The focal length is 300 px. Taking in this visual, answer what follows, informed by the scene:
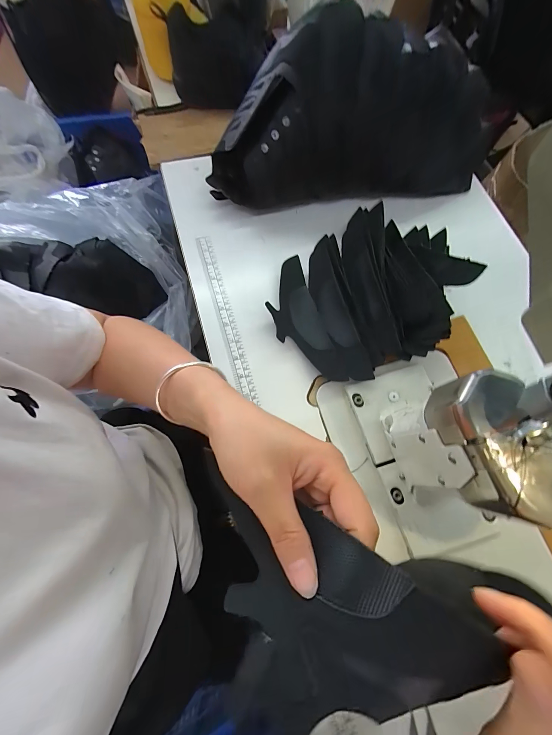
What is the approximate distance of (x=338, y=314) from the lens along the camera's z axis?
40.2 cm

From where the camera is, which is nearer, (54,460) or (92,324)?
(54,460)

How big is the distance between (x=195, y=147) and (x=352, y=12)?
0.315 metres

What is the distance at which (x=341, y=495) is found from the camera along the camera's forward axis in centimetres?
17.0

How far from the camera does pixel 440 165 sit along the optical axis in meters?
0.469

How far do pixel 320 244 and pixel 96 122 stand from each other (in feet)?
3.004

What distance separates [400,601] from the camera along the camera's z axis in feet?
0.463

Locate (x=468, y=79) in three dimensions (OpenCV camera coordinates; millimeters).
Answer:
(245, -365, 384)

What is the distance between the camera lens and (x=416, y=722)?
287mm

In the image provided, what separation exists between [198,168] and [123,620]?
58.5 cm

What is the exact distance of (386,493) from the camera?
339 millimetres

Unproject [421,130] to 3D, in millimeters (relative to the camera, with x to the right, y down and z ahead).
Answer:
(200, -326, 416)

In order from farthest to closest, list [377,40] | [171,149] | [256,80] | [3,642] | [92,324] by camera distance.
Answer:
1. [171,149]
2. [256,80]
3. [377,40]
4. [92,324]
5. [3,642]

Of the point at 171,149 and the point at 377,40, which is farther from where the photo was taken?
the point at 171,149

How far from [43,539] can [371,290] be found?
0.400 metres

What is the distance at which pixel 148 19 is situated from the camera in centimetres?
54.3

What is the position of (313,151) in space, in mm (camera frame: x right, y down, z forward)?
(51, -292, 409)

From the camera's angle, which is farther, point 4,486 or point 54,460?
point 54,460

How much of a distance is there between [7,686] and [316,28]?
1.941ft

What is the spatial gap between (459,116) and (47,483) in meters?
0.623

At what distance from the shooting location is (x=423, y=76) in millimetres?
361

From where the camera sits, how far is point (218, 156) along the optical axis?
439 mm

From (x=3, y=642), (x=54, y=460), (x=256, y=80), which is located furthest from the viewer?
(x=256, y=80)
